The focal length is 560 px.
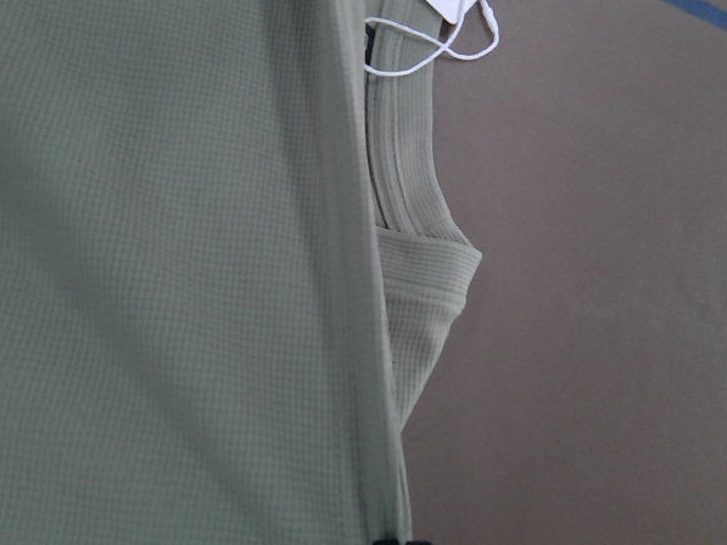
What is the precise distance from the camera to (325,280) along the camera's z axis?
0.19 metres

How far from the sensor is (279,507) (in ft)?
0.55

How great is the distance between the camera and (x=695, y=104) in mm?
264

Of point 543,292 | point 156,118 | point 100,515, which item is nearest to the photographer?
point 100,515

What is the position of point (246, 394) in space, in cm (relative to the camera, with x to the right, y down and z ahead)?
(-3.7, 3.9, 17.7)

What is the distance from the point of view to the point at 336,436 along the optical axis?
0.17 metres

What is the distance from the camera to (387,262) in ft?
0.68

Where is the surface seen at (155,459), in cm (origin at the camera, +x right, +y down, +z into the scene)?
(-6.3, 5.7, 17.0)

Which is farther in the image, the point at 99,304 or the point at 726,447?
the point at 726,447

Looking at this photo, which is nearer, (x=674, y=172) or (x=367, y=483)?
(x=367, y=483)

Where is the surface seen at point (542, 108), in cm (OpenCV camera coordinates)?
(7.6, -6.9, 23.9)

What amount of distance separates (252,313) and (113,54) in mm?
99

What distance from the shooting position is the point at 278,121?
0.660 feet

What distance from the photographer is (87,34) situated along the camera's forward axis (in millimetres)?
186

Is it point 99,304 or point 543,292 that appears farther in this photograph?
point 543,292

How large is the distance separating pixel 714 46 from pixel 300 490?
277 mm

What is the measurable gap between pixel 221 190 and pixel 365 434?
94mm

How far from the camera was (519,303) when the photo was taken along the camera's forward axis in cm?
22.3

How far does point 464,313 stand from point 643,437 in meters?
0.09

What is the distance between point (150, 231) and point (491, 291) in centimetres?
12.7

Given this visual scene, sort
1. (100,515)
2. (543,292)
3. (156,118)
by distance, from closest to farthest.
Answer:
(100,515) → (156,118) → (543,292)

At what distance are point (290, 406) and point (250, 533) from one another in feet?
0.13

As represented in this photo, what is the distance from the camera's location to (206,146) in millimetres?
193
